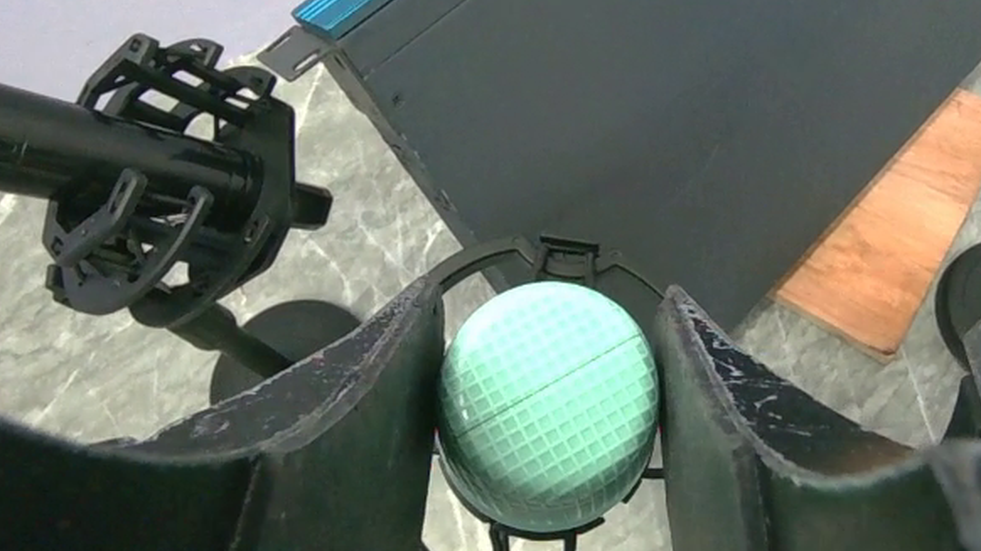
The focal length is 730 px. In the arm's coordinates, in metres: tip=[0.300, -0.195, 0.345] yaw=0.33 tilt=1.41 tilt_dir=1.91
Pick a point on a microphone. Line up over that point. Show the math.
Microphone: pixel (548, 403)
Spot straight below the gripper: (603, 516)
Gap right in the picture: about 0.001 m
Gap up in the picture: about -0.028 m, ignoring height (the point only appears above the landing spot because of the viewpoint)
Picture right, in the arm's axes = (cos(yaw), sin(yaw)) = (cos(0.33), sin(0.33)) = (0.946, 0.324)
Picture up, in the arm's axes = (-sin(yaw), cos(yaw)) = (-0.324, 0.946)
Move = gap right * picture right + gap up * picture up = 0.001 * (0.946, 0.324) + (-0.028) * (-0.324, 0.946) = (0.010, -0.026) m
New position = tip + move = (0.300, -0.195) + (0.010, -0.026) = (0.310, -0.221) m
Length of the move = sqrt(0.010^2 + (-0.026)^2) = 0.028 m
Lined up before moving (within 0.02 m)? 0.028 >= 0.02, so no
